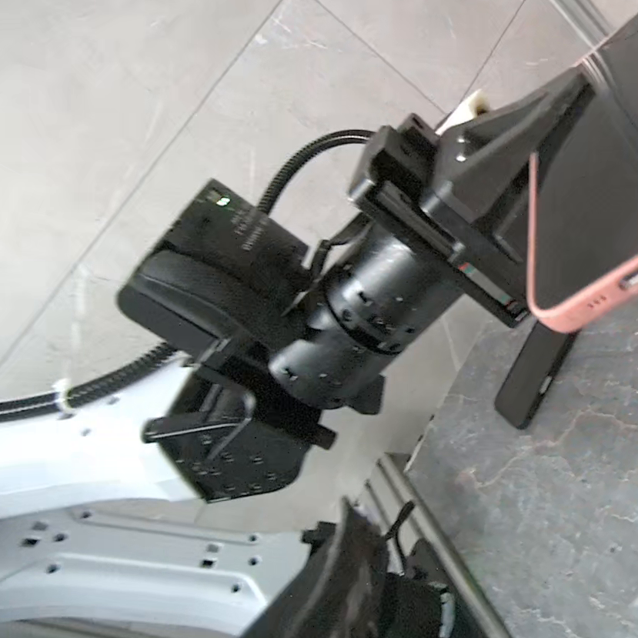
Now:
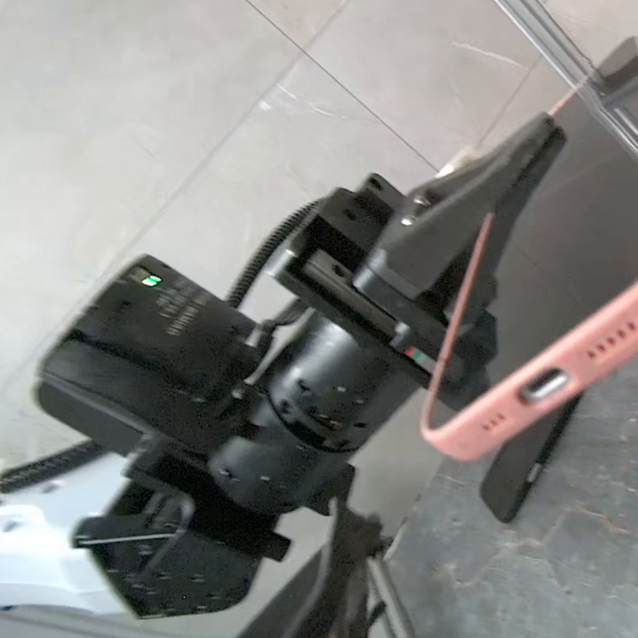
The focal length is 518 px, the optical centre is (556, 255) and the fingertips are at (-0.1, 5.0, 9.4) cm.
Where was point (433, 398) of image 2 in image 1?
[533, 286]
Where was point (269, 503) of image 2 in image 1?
[322, 399]
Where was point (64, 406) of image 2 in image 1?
[148, 313]
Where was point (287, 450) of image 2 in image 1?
[344, 351]
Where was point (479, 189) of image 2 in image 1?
[526, 132]
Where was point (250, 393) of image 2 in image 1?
[307, 304]
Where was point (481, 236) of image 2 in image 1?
[531, 172]
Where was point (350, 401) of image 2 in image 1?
[406, 309]
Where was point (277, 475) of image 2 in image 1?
[334, 373]
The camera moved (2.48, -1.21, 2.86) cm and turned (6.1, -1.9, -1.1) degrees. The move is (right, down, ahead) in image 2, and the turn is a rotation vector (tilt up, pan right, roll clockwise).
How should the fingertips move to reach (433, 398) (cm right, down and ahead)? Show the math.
Same point in image 1: (533, 286)
Lens distortion: small
With the camera's turn undone = (533, 286) rotated by (-6.1, 1.9, 1.1) degrees = (549, 342)
Shift in x = 549 - 433 = 116 px
Pixels from centre = 549 - 556 = -7 px
Depth = (focal length * move right - pixels from centre * move ahead) / shift = (518 * 2.48 - (-7) * 2.86) / 116 = (1284.64 - (-20.02)) / 116 = 1304.66 / 116 = 11.2 cm
Right of the camera ≈ -2.7 cm
Down from the camera ≈ 2.9 cm
From the fingertips = (right, down, depth) - fingertips = (-2.7, 2.9, 11.2) - (-0.1, 5.0, 9.4) = (-2.6, -2.1, 1.8) cm
Between the fingers? no
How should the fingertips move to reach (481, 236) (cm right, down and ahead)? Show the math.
Same point in image 1: (531, 172)
Lens distortion: small
With the camera's turn undone = (531, 172) rotated by (-6.1, 1.9, 1.1) degrees = (549, 228)
Shift in x = 549 - 481 = 68 px
Pixels from centre = 549 - 556 = -7 px
Depth = (focal length * move right - pixels from centre * move ahead) / shift = (518 * 2.48 - (-7) * 2.86) / 68 = (1284.64 - (-20.02)) / 68 = 1304.66 / 68 = 19.2 cm
Right of the camera = (x - centre x) * depth / focal length = (481 - 556) * 19.2 / 518 = -2.8 cm
Down from the camera = (y - centre y) * depth / focal length = (236 - 255) * 19.2 / 518 = -0.7 cm
From the fingertips = (right, down, depth) - fingertips = (-2.8, -0.7, 19.2) - (-0.1, 5.0, 9.4) = (-2.7, -5.7, 9.8) cm
Between the fingers? no
